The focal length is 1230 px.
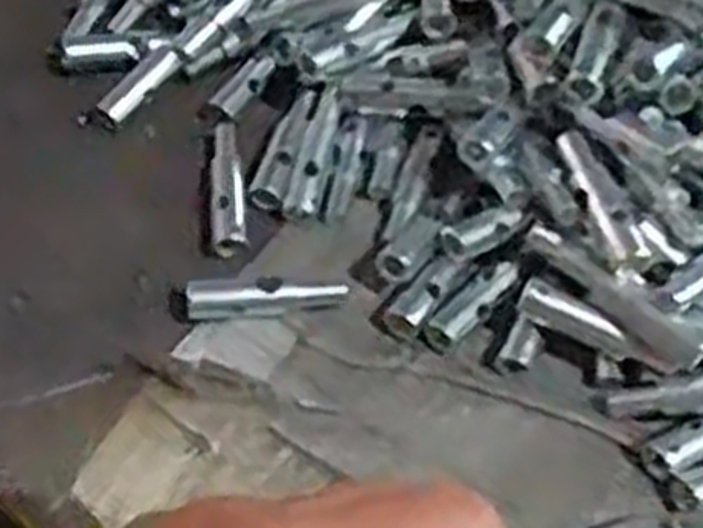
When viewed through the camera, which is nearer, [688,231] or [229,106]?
[688,231]

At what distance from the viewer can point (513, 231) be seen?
395 millimetres

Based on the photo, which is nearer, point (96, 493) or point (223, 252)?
point (96, 493)

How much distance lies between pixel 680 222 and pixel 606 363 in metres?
0.049

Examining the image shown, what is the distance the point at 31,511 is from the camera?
34.5 cm

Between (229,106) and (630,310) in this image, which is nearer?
(630,310)

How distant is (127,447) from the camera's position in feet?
1.165

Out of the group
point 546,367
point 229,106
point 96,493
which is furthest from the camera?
point 229,106

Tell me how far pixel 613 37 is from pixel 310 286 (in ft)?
0.402

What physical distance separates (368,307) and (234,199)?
58 millimetres

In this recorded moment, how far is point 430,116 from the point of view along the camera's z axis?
419mm

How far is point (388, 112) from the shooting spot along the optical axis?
430mm

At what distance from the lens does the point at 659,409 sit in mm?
373

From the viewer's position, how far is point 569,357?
390 mm

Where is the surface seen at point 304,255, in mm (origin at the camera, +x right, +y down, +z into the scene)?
(-15, -3, 397)

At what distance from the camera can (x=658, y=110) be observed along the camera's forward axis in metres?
0.393

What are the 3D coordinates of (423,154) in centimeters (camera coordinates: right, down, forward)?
(2.4, -3.7, 42.4)

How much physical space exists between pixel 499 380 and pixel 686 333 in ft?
0.184

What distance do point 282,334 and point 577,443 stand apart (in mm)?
95

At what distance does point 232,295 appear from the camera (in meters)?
0.376

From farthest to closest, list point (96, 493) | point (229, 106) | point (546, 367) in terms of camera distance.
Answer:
point (229, 106) > point (546, 367) > point (96, 493)

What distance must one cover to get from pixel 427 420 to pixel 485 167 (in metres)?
0.084

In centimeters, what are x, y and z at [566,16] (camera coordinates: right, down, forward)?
(6.7, -7.8, 39.5)
